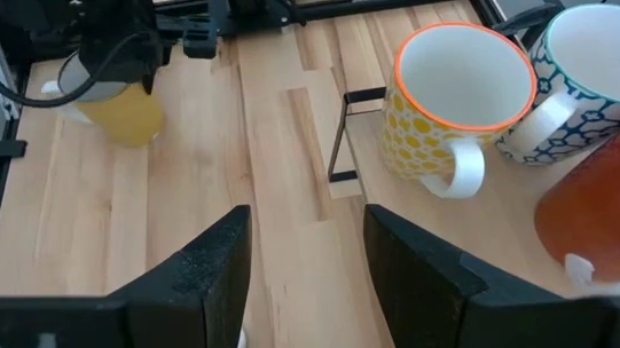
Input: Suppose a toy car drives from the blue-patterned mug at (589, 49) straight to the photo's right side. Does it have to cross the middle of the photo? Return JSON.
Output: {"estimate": "no"}
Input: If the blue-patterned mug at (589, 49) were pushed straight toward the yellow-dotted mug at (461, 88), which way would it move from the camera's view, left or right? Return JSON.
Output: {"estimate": "left"}
